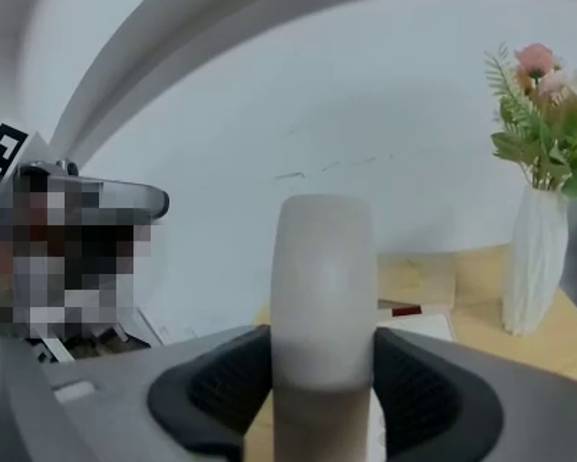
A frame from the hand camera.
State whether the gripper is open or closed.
Closed around an object
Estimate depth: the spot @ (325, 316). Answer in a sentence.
The spot @ (325, 316) is at a depth of 9.6 centimeters.
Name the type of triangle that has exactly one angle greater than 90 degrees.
It is called an obtuse triangle.
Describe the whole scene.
Two dark gripper fingers grasp a whitish, rounded cylinder in the middle of the view. Behind it is a light wooden surface against a plain pale wall, with a white vase of pink flowers and green leaves on the right. On the left is a grey device, with part of that area pixelated.
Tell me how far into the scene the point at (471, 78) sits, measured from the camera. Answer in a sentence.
Relative to the camera, the point at (471, 78) sits at a depth of 27.5 centimeters.
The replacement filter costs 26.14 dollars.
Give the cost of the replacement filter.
The replacement filter costs 26.14 dollars.
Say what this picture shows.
A gripper with black fingers holds a smooth, pale cylindrical object in front of a light wooden surface, with a white vase of flowers to the right.
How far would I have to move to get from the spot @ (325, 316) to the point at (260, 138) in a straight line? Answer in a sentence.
The real-world distance between the spot @ (325, 316) and the point at (260, 138) is approximately 49.8 centimeters.
